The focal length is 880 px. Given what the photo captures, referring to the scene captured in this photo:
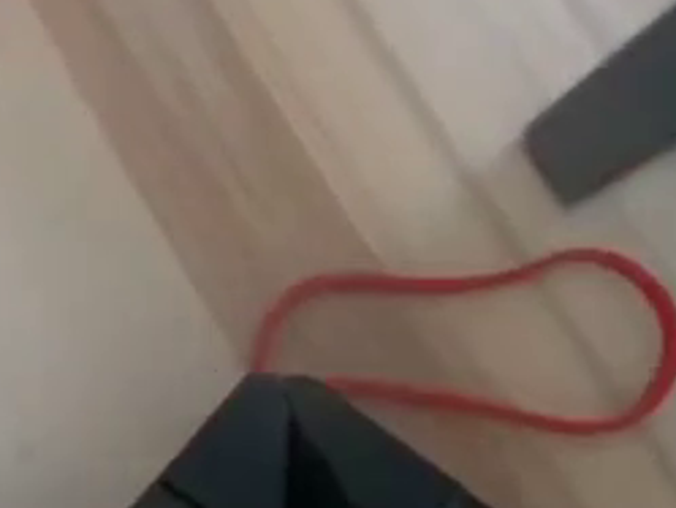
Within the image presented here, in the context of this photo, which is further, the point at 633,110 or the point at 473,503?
the point at 633,110

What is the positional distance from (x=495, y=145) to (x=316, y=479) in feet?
0.282

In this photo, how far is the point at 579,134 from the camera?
141mm

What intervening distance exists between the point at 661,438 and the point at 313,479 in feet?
0.266

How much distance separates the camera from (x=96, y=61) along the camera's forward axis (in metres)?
0.135

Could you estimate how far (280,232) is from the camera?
0.135 meters

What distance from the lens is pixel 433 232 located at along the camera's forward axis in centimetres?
14.4

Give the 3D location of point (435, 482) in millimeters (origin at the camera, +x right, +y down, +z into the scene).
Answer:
(8, 20, 77)

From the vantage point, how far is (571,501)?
0.446 ft

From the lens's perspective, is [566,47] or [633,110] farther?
[566,47]

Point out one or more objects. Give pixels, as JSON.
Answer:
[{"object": "red rubber band", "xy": [476, 340]}]

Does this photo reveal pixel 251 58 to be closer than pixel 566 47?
Yes

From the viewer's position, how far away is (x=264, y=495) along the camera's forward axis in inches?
2.84

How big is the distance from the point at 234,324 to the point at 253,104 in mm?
37

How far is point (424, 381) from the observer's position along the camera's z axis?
135 millimetres

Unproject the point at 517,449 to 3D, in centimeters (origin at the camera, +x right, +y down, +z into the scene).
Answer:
(2.6, 2.9, 13.6)

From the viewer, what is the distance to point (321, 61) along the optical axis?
148 mm

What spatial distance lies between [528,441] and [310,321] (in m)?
0.037
